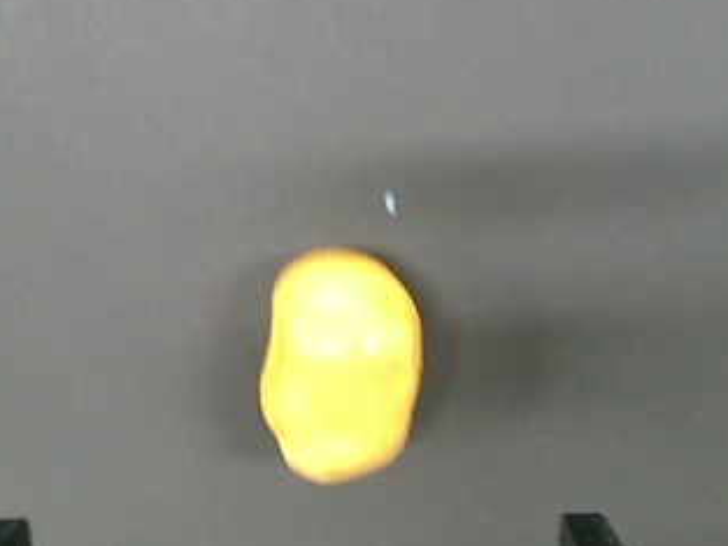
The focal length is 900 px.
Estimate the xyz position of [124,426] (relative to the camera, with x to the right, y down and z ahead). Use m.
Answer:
(-0.104, 0.067, 0.394)

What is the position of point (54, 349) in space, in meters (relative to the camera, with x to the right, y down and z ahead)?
(-0.132, 0.032, 0.383)

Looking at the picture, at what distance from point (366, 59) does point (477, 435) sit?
171mm

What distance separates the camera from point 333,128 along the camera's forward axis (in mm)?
363

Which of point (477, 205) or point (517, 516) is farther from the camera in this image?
point (517, 516)

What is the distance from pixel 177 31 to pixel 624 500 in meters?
0.283

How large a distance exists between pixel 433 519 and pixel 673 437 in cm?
11.3

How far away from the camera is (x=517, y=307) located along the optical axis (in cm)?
38.7

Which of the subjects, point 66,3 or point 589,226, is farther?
point 589,226

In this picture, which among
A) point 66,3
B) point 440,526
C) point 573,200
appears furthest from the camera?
point 440,526

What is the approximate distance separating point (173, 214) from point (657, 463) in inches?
9.46

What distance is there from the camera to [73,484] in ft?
1.314

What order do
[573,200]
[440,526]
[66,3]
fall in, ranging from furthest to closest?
1. [440,526]
2. [573,200]
3. [66,3]

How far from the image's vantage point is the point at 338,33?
0.352 metres

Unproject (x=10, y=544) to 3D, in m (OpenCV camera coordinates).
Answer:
(-0.056, 0.043, 0.142)

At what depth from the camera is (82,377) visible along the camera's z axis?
1.270 feet

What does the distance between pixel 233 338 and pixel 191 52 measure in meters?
0.120

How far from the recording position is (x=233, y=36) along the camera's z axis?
1.151ft

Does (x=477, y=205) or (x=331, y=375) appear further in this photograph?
(x=477, y=205)

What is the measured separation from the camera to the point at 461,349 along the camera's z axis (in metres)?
0.391

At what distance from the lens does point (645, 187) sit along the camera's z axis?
1.229 ft

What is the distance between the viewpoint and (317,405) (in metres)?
0.349

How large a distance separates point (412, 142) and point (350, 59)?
4.2cm
